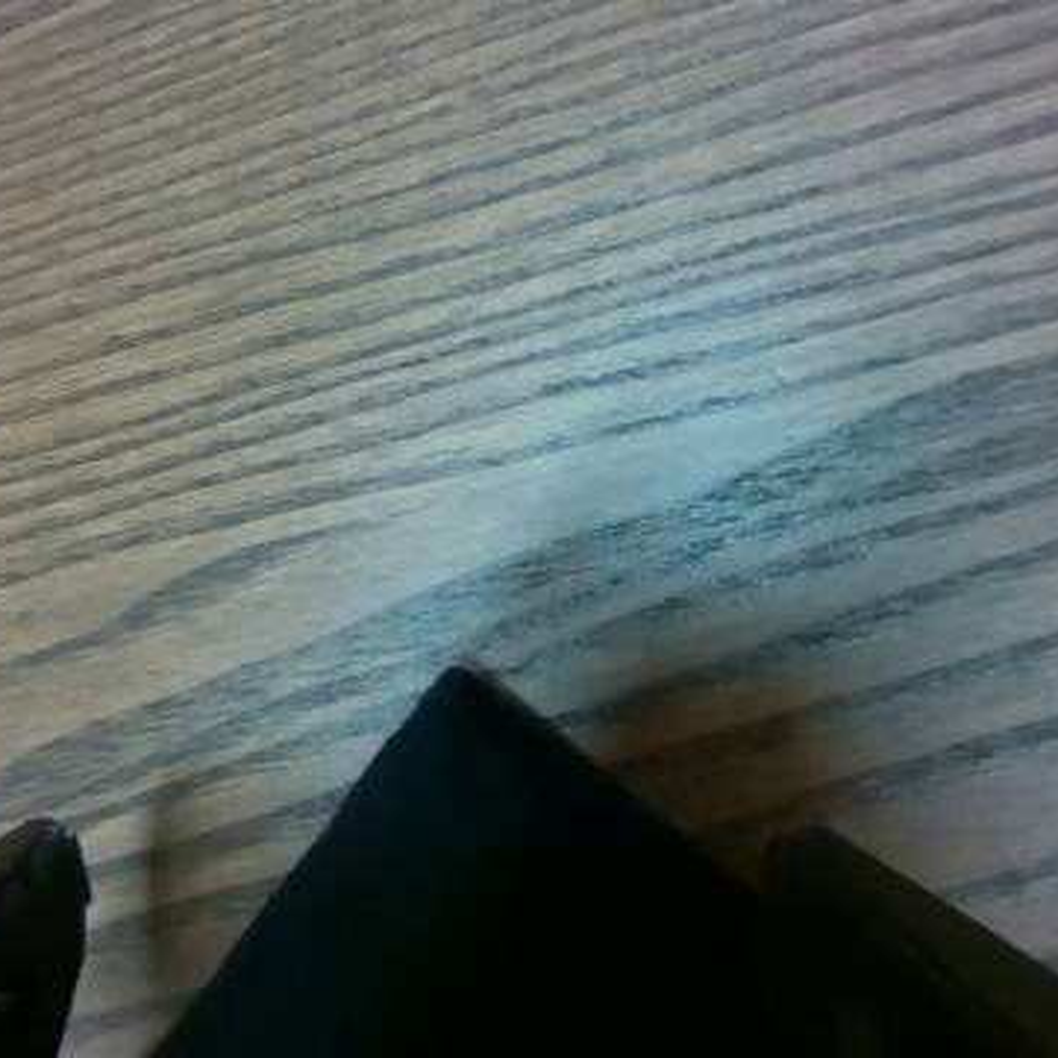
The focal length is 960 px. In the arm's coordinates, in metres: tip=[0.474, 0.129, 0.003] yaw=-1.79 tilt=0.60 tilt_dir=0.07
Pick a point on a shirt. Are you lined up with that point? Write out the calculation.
Shirt: pixel (474, 886)
Spot straight below the gripper: (432, 860)
Offset right in the picture ≈ 0.005 m
Offset up in the picture ≈ -0.003 m
Picture right, in the arm's axes = (cos(yaw), sin(yaw)) = (cos(-1.79), sin(-1.79)) = (-0.217, -0.976)
Picture up, in the arm's axes = (-sin(yaw), cos(yaw)) = (0.976, -0.217)
Move = offset right · picture right + offset up · picture up = 0.005 · (-0.217, -0.976) + (-0.003) · (0.976, -0.217) = (-0.004, -0.004) m
New position = tip + move = (0.474, 0.129) + (-0.004, -0.004) = (0.470, 0.125) m
Length of the move = √((-0.004)² + (-0.004)²) = 0.006 m
Lined up (within 0.02 m)? 0.006 < 0.02, so yes
